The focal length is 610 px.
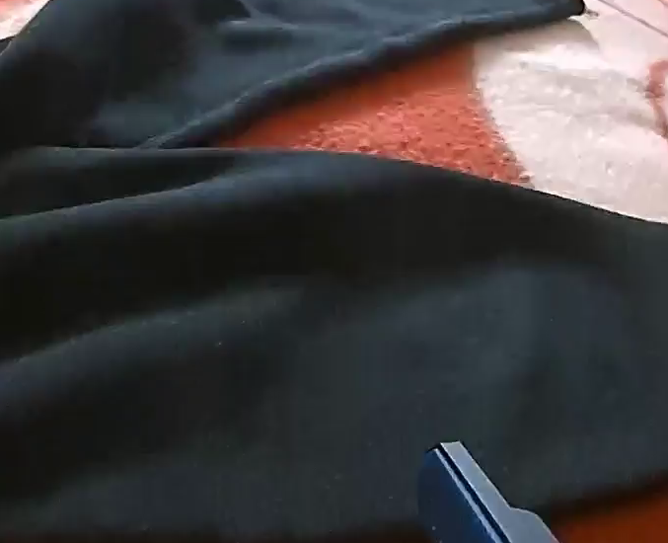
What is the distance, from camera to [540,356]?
0.239m

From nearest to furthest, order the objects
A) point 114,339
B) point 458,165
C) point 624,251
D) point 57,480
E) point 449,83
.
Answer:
point 57,480 → point 114,339 → point 624,251 → point 458,165 → point 449,83

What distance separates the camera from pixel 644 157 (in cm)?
36.1

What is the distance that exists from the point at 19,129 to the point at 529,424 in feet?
0.825

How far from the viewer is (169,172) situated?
248 millimetres

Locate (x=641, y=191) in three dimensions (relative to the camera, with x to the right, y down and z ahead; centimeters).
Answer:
(19.0, -4.7, 33.7)

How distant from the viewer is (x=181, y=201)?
8.90 inches

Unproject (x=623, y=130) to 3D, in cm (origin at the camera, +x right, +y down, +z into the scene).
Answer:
(20.3, -9.3, 38.1)

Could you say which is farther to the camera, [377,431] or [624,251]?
[624,251]

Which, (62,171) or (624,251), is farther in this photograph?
(624,251)

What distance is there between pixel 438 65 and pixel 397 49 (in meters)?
0.036

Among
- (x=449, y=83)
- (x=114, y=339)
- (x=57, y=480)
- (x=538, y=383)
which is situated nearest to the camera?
(x=57, y=480)

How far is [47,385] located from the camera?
181 mm

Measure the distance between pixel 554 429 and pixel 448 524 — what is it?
13.1cm

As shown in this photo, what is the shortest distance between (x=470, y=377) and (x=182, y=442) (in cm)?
10.9

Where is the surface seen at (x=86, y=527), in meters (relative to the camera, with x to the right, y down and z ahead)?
(-0.074, 0.081, 0.167)

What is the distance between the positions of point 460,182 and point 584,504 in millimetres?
143

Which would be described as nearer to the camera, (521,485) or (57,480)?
(57,480)

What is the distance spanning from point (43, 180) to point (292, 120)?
140mm

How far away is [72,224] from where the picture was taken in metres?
0.210

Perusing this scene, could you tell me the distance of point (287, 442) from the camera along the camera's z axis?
199mm

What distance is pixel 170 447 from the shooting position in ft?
0.620

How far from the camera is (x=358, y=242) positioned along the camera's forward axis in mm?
246
